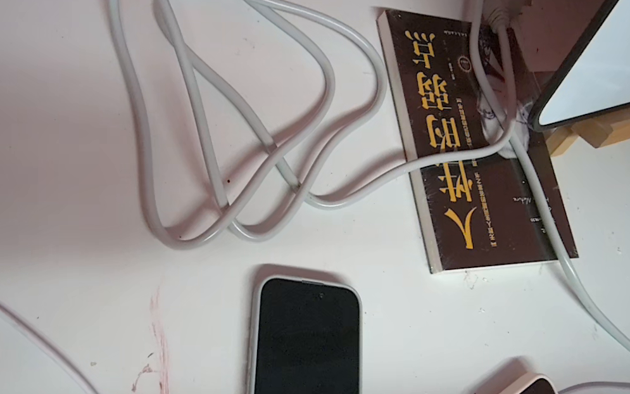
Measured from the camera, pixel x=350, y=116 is 34.5 centimetres away.
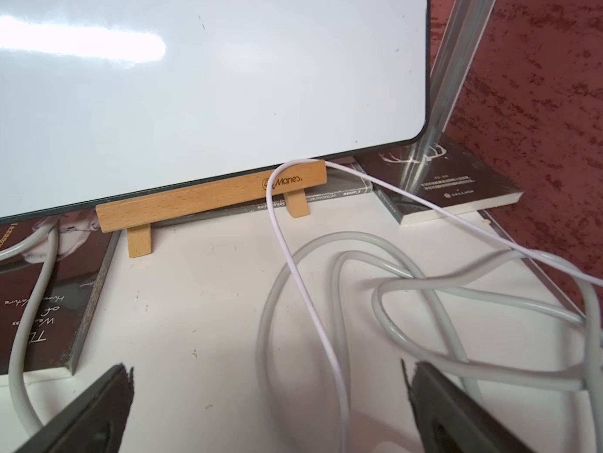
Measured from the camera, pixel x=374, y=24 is 27.6 centimetres away.
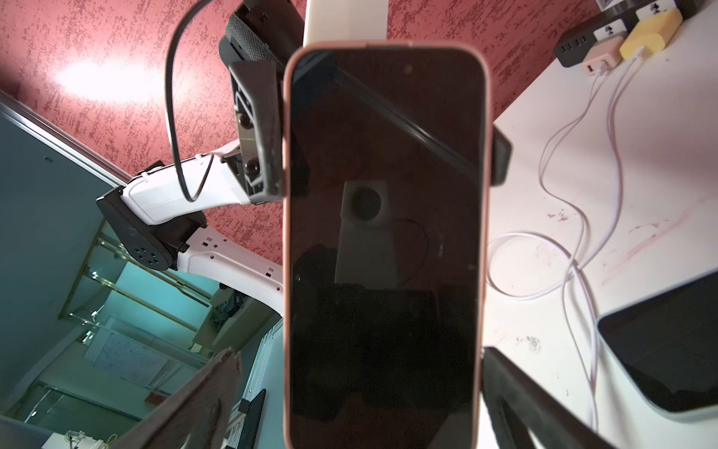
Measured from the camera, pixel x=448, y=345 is 9.1 centimetres away.
